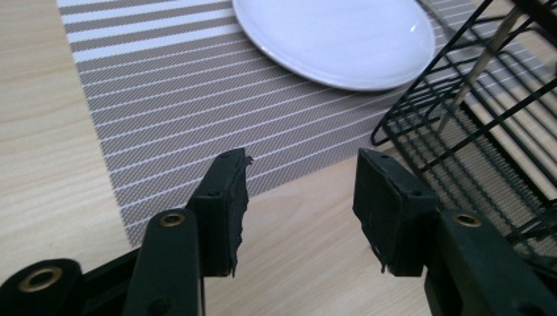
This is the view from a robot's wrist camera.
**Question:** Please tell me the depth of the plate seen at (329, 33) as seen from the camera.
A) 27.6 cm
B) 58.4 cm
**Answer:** A

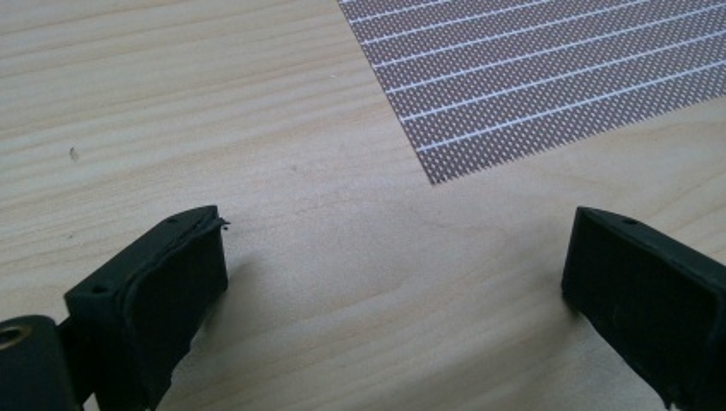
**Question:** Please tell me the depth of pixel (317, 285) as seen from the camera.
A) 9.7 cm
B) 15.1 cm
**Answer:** A

